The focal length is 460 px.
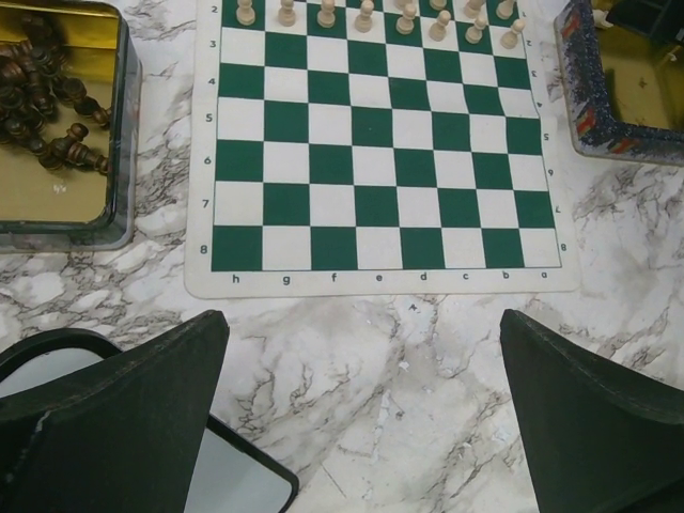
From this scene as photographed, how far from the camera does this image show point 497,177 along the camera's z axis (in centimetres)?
41.4

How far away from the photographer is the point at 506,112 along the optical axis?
434 millimetres

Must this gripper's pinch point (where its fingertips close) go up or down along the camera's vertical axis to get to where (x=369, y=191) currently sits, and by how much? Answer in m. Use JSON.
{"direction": "up", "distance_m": 0.075}

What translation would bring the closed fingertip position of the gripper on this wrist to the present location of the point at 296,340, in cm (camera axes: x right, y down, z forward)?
(-4.0, 4.2, 20.3)

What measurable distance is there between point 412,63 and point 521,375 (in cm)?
38.1

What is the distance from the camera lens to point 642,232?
422mm

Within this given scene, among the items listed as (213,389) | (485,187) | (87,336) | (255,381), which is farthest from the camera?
(485,187)

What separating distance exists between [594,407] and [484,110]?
39.9 cm

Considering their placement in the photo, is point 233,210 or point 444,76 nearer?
point 233,210

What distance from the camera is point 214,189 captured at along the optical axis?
374 millimetres

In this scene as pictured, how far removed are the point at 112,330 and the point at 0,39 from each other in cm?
23.9

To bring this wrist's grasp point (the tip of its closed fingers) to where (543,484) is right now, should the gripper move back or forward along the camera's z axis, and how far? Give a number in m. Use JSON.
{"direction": "back", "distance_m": 0.043}

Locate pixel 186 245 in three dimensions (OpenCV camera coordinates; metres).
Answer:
(-0.116, -0.008, 0.359)

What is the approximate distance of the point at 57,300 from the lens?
1.110ft

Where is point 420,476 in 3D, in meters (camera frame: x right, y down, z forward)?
(0.059, 0.163, 0.336)

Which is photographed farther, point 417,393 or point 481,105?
point 481,105

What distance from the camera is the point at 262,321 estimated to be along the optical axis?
35.3 centimetres

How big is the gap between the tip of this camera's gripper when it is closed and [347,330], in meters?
0.21

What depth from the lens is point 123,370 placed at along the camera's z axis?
9.8 cm

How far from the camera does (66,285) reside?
342 millimetres

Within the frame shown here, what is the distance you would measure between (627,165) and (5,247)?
0.54m

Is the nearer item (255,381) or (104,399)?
(104,399)

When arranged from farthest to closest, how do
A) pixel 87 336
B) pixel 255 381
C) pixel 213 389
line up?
pixel 255 381
pixel 87 336
pixel 213 389

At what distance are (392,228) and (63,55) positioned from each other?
29.2 cm

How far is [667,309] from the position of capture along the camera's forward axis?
0.40 m

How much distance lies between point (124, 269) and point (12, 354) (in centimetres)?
20.7

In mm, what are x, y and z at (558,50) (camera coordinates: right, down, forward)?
(229, -217, 469)
